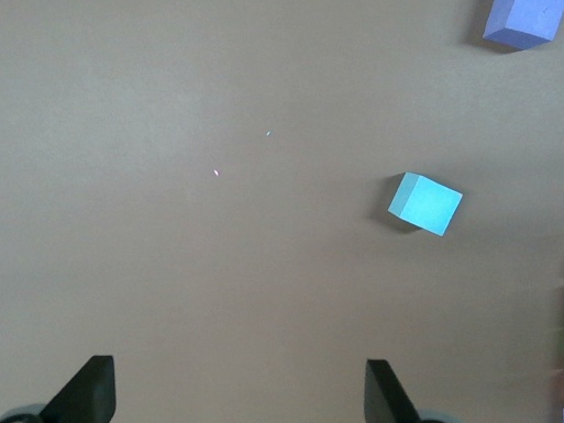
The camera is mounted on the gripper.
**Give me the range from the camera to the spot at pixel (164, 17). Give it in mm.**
The camera is 556 mm from the spot at pixel (164, 17).

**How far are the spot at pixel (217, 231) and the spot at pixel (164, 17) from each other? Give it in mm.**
About 294 mm apart.

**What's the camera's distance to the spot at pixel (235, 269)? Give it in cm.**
About 61.2 cm.

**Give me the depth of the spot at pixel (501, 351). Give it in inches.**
The camera is 25.1 in from the spot at pixel (501, 351).

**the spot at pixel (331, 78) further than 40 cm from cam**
yes

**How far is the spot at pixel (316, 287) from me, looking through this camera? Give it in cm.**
Roughly 61.8 cm.

